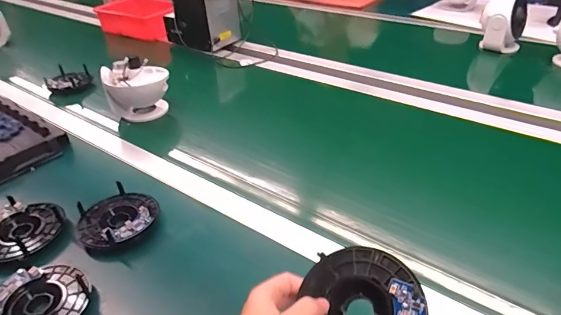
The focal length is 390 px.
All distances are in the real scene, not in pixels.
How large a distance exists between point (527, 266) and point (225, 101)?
92.6cm

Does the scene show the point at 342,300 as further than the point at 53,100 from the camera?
No

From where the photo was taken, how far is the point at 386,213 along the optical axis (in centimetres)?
107.6

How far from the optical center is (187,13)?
3.549ft

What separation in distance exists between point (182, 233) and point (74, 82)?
602 millimetres

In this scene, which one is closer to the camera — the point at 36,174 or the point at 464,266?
the point at 36,174

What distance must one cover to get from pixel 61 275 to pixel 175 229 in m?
0.136

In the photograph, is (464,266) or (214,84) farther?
(214,84)

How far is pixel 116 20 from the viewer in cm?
122.3

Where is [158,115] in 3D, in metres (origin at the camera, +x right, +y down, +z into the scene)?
(-0.252, -0.086, 0.819)

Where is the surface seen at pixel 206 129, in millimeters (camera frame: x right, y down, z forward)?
(-160, -60, 855)

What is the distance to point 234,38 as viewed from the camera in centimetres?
114.5

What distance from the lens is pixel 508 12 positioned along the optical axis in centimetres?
95.5

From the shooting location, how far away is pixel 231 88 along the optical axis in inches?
48.77

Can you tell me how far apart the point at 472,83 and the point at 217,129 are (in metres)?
0.713

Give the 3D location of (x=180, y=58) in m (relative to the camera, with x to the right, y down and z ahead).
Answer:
(-0.299, -0.294, 1.178)

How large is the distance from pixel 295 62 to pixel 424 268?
28.95 inches

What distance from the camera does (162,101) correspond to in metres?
0.822

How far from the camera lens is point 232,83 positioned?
123.0 centimetres

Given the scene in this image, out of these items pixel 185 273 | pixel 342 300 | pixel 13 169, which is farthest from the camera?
pixel 13 169

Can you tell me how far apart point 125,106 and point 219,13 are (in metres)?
0.425

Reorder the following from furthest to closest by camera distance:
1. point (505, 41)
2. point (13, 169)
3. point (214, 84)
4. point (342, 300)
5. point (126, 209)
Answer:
point (214, 84) > point (505, 41) > point (13, 169) > point (126, 209) > point (342, 300)

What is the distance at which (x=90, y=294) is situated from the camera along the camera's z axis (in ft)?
1.397
